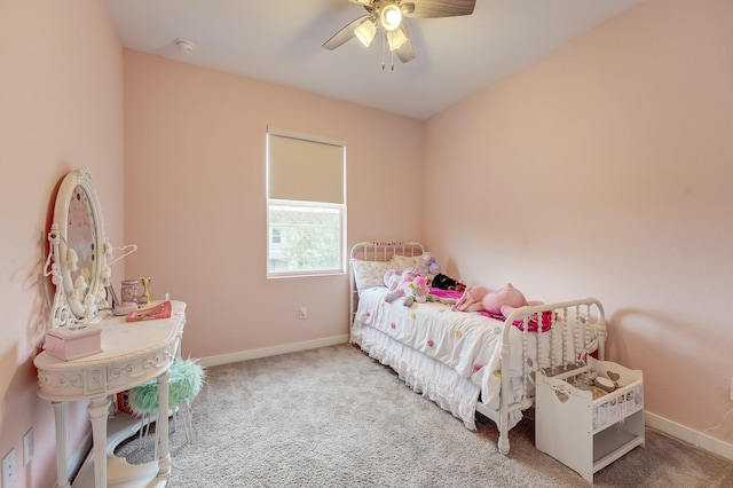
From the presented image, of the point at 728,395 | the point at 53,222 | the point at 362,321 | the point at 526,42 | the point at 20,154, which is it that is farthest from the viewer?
the point at 362,321

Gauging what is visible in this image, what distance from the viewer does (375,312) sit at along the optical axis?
3.06 metres

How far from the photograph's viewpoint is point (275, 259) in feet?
10.5

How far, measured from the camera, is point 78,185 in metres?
1.53

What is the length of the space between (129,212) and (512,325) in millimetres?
3033

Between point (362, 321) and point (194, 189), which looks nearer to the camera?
point (194, 189)

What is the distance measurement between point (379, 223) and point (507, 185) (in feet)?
4.80

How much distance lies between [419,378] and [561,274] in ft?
4.70

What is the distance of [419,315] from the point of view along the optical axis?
248 cm

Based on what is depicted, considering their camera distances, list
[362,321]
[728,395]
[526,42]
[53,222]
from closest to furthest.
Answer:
[53,222], [728,395], [526,42], [362,321]

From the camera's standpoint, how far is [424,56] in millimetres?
2625

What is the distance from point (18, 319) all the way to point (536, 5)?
10.5ft

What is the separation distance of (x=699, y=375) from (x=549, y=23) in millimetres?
2486

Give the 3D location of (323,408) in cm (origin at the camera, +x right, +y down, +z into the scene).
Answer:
(-31, 117, 219)

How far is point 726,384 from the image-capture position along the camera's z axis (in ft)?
5.61

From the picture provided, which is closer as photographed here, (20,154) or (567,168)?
(20,154)

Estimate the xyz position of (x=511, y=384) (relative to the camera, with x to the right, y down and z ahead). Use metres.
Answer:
(0.86, 0.84, 1.83)

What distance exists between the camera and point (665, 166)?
76.3 inches

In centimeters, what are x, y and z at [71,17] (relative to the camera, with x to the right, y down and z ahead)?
(-148, -114, 154)

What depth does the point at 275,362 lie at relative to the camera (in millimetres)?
2945

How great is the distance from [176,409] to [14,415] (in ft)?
2.66

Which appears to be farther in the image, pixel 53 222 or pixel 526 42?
pixel 526 42

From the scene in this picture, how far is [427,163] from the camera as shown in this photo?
13.1 ft
